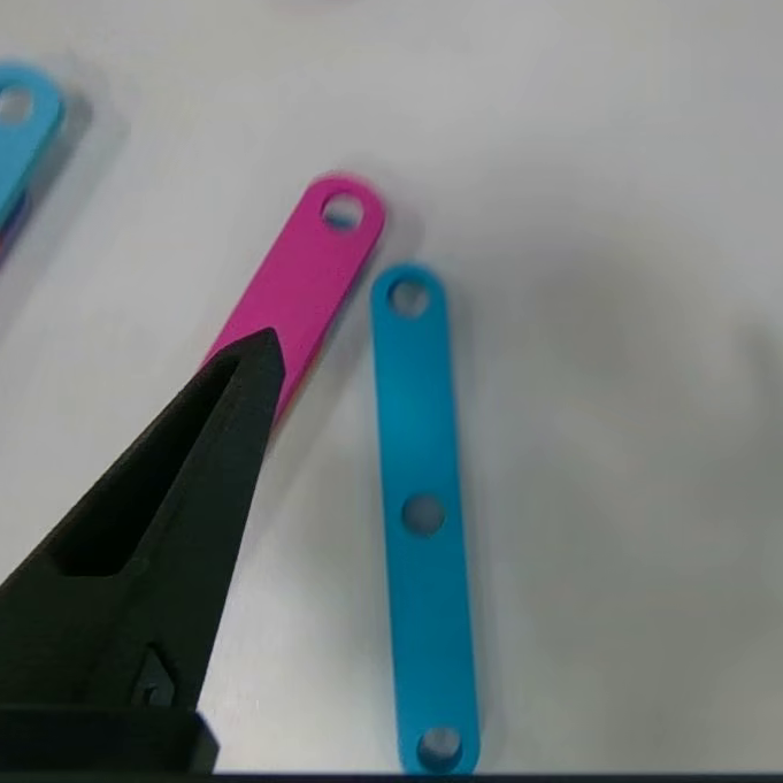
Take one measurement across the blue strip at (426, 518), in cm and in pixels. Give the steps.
Physical size ≈ 1.8 cm
Endpoints: (384, 521), (463, 516)
Size in pixels = √((463 - 384)² + (521 - 516)²) = 79 px
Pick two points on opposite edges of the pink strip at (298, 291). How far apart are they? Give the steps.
Physical size ≈ 2.0 cm
Endpoints: (259, 268), (336, 313)
Size in pixels = √((336 - 259)² + (313 - 268)²) = 89 px
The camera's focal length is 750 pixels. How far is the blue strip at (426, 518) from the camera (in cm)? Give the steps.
Depth = focal length × physical size / size in pixels = 750 × 1.8 / 79 = 17.1 cm
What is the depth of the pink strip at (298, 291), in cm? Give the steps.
Depth = focal length × physical size / size in pixels = 750 × 2.0 / 89 = 16.9 cm
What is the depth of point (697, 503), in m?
0.183
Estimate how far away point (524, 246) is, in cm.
18.8
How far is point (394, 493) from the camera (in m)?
0.166
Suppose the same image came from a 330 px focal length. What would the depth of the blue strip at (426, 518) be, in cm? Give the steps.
Depth = focal length × physical size / size in pixels = 330 × 1.8 / 79 = 7.5 cm
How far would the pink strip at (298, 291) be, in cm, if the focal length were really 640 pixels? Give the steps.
Depth = focal length × physical size / size in pixels = 640 × 2.0 / 89 = 14.4 cm
